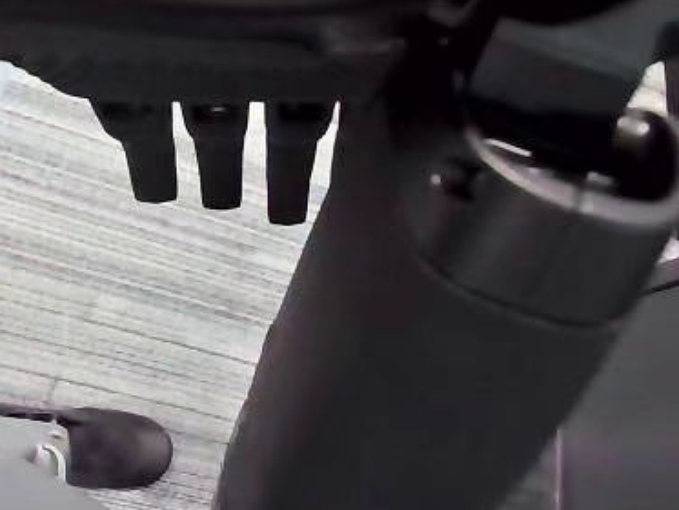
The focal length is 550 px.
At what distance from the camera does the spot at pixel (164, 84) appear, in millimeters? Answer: 59 mm
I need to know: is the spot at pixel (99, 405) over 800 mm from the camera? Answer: no
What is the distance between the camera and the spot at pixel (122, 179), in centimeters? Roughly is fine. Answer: 61 cm
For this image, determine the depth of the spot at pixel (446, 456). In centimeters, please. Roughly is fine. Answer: 7 cm
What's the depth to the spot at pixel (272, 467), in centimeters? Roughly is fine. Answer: 9 cm
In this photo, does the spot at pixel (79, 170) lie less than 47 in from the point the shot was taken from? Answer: yes
